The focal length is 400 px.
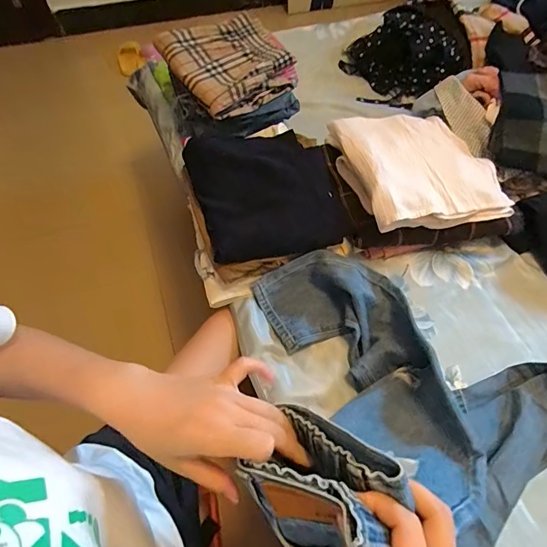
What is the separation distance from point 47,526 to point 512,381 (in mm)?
649

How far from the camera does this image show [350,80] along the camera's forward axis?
1.020m

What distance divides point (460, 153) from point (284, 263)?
1.410ft

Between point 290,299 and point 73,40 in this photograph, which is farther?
point 73,40

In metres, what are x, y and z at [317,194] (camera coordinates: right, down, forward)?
(0.080, -0.144, 0.714)

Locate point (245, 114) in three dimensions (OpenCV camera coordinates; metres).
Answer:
(-0.058, -0.325, 0.800)

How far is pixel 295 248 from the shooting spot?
710mm

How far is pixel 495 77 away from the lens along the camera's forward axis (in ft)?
2.677

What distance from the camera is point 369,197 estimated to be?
72.0 centimetres

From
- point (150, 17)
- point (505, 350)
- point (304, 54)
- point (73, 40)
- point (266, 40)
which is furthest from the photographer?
point (150, 17)

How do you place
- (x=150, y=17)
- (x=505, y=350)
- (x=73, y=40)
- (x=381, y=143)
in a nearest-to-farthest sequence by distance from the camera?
(x=505, y=350) < (x=381, y=143) < (x=73, y=40) < (x=150, y=17)

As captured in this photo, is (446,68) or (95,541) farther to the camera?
(446,68)

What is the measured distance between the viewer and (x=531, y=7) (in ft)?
3.346

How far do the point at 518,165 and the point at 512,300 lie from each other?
29.0 centimetres

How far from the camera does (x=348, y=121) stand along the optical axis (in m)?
0.800

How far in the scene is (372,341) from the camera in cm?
64.5

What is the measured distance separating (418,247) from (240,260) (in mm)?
349

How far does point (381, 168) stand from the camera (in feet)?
2.285

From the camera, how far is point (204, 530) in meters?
0.557

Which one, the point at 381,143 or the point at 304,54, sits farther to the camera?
the point at 304,54

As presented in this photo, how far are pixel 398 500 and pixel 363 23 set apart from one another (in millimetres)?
1111

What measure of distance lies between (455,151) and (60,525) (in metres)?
0.829

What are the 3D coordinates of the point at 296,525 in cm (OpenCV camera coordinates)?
(1.7, 18.2, 29.8)
